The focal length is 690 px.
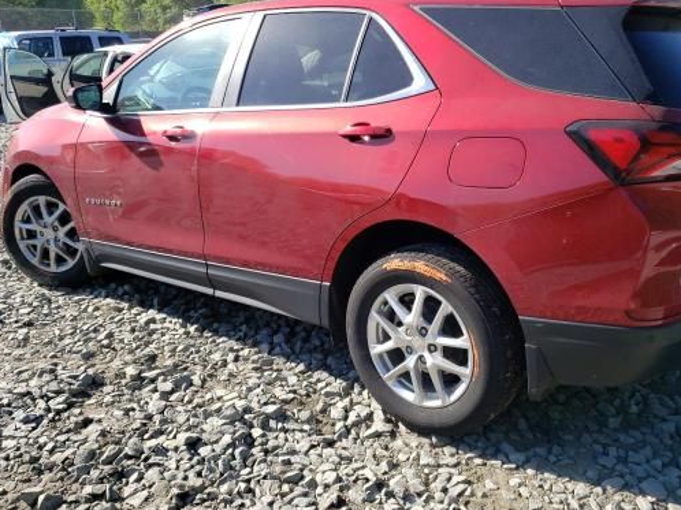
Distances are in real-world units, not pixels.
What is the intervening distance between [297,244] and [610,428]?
5.22 ft

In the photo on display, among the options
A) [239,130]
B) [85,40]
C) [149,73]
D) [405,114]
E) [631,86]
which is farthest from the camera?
[85,40]

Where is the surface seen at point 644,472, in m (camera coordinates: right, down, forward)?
(1.18, 0.85, 2.65)

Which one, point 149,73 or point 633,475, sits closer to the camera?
point 633,475

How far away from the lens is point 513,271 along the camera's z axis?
249cm

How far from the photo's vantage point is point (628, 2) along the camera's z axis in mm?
2479

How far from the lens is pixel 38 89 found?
27.2ft

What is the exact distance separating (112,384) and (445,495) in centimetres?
176

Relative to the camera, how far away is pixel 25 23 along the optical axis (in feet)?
134

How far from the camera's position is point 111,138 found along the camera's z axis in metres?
3.98

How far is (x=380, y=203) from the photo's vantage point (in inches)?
110

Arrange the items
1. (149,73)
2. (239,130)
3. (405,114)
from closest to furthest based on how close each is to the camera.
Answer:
(405,114) < (239,130) < (149,73)

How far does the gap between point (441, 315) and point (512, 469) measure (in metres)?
0.66

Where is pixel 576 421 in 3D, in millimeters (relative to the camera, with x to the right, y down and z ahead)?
(1032, 729, 2996)

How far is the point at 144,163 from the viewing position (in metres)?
3.78

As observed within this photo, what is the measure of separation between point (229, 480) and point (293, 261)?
1006 millimetres

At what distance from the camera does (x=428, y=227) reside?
2.79m

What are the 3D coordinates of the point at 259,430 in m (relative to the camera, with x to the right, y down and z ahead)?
(-0.35, 0.75, 3.01)

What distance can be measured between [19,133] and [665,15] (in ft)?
13.2

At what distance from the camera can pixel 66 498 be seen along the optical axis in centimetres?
263

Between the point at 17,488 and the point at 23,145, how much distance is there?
8.59 ft

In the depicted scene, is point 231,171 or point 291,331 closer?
point 231,171

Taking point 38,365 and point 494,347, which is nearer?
point 494,347
